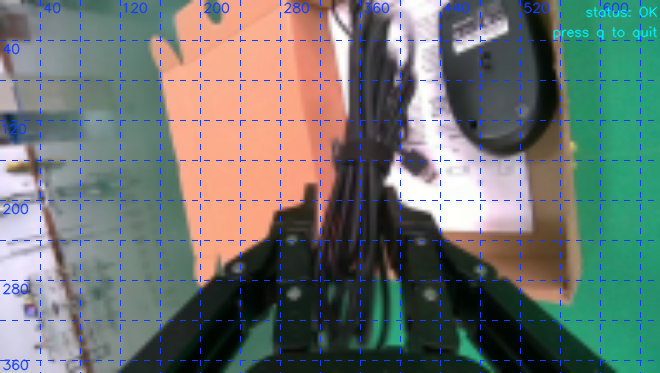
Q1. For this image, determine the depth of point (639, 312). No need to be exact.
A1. 206 mm.

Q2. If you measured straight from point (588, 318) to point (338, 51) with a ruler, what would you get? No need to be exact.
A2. 283 mm.

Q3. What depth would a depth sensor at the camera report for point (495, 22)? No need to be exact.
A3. 192 mm.

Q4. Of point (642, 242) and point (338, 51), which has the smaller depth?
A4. Point (642, 242).

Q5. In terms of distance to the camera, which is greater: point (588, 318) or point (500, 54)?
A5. Point (588, 318).

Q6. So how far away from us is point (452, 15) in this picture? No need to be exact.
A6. 209 mm.

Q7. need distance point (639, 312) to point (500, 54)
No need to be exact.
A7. 179 mm.

